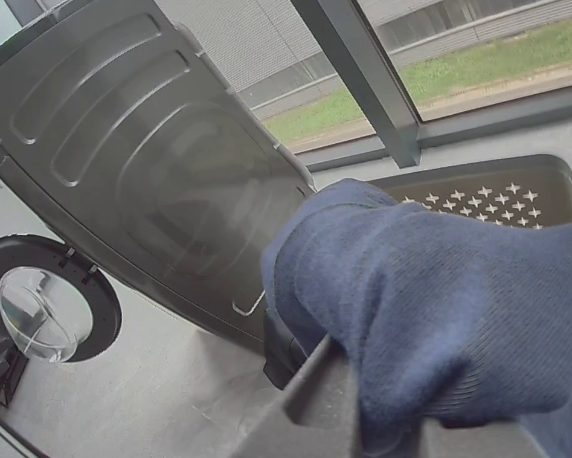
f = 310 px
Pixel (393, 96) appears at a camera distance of 797 mm.
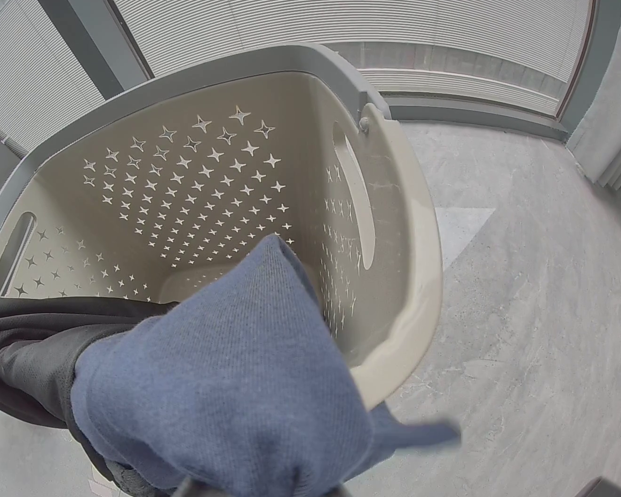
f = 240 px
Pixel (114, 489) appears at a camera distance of 221 mm.
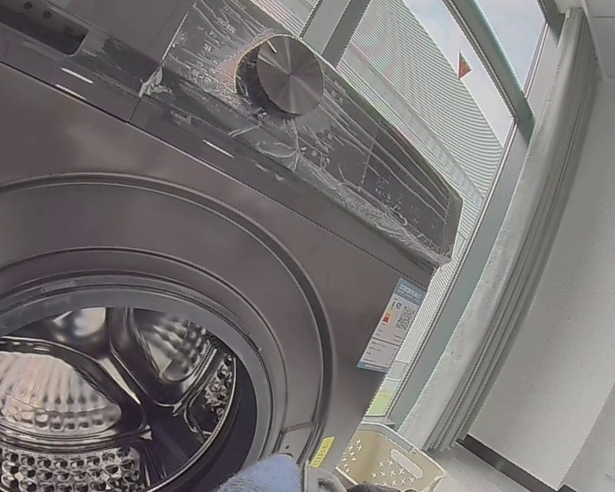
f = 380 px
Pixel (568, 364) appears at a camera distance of 1777 mm.
